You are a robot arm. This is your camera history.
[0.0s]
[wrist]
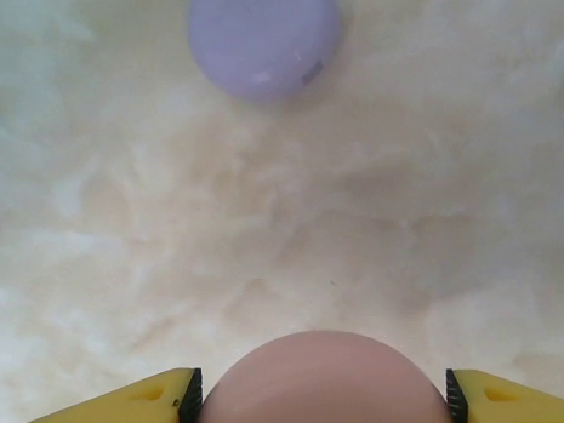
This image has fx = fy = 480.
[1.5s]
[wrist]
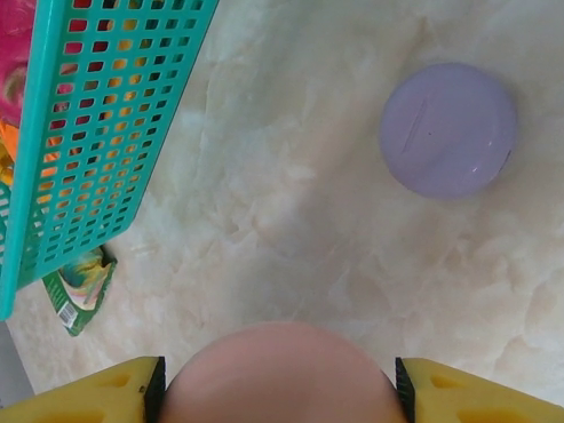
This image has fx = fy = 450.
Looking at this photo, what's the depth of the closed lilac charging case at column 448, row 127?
About 6.1 inches from the camera.

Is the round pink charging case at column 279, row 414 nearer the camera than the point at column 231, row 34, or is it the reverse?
Should be the round pink charging case at column 279, row 414.

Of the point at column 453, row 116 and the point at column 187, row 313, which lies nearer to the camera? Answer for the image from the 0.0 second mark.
The point at column 453, row 116.

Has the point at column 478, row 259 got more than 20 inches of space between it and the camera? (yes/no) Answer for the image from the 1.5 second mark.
no

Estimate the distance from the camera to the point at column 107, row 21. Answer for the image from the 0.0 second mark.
7.4 inches from the camera.

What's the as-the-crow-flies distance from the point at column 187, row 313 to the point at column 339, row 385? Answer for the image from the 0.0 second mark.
Around 4.1 inches.

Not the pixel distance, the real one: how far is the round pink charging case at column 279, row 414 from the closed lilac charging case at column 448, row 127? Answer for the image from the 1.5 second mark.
It comes to 4.7 inches.

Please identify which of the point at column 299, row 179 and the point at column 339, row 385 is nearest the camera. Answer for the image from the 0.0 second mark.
The point at column 339, row 385, it seems.

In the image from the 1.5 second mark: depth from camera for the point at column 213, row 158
Depth: 10.9 inches.

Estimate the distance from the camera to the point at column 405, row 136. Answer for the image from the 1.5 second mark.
It's 6.6 inches away.

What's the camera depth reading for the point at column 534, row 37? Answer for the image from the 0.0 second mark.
Approximately 5.4 inches.

